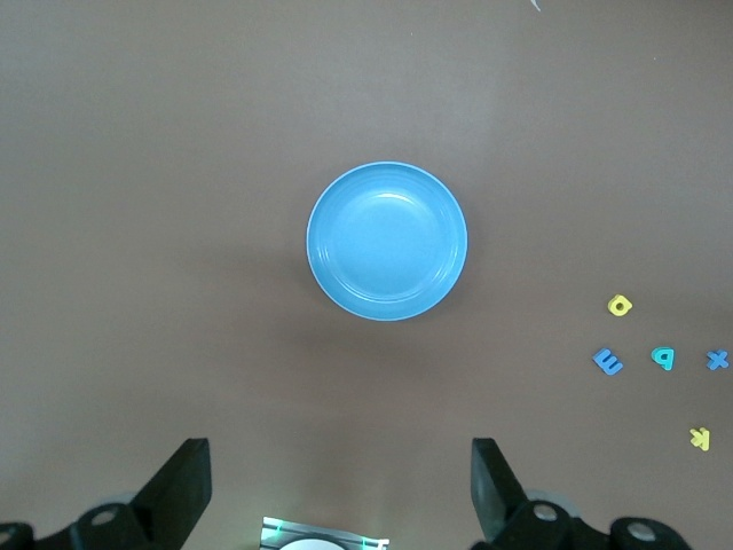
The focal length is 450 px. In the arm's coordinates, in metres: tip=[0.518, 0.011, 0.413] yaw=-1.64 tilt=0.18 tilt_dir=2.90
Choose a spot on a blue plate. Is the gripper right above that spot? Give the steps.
Blue plate: pixel (388, 241)
Where the gripper would land: (371, 242)
Error right in the picture ≈ 0.022 m
Error up in the picture ≈ 0.002 m
Picture right, in the arm's axes = (cos(yaw), sin(yaw)) = (cos(-1.64), sin(-1.64)) = (-0.069, -0.998)
Picture up, in the arm's axes = (-sin(yaw), cos(yaw)) = (0.998, -0.069)
Move = error right × picture right + error up × picture up = 0.022 × (-0.069, -0.998) + 0.002 × (0.998, -0.069) = (0.000, -0.022) m
Goal = tip + move = (0.518, 0.011) + (0.000, -0.022) = (0.518, -0.011) m
Length of the move = √(0.000² + (-0.022)²) = 0.022 m
Lined up (within 0.02 m)? 0.022 ≥ 0.02, so no
